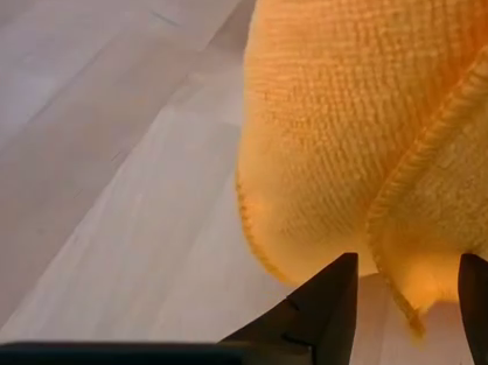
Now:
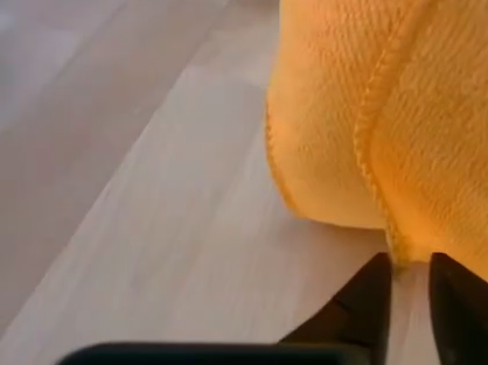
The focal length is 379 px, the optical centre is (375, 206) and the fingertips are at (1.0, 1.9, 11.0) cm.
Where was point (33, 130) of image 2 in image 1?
[3, 174]
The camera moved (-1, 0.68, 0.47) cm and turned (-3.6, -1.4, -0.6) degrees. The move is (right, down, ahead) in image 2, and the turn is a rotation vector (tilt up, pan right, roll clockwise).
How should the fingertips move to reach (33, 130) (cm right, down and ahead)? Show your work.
Same point in image 1: (3, 174)
Lens distortion: small, but the shift is too small to rely on once the turn is undone
Depth by eye ~ 16.1 cm
Right of the camera ~ -14.7 cm
Down from the camera ~ -3.3 cm
From the fingertips = (right, down, depth) - fingertips = (-14.7, -3.3, 16.1) - (1.0, 1.9, 11.0) = (-15.7, -5.2, 5.1) cm
Would closing now pinch that exact spot? no
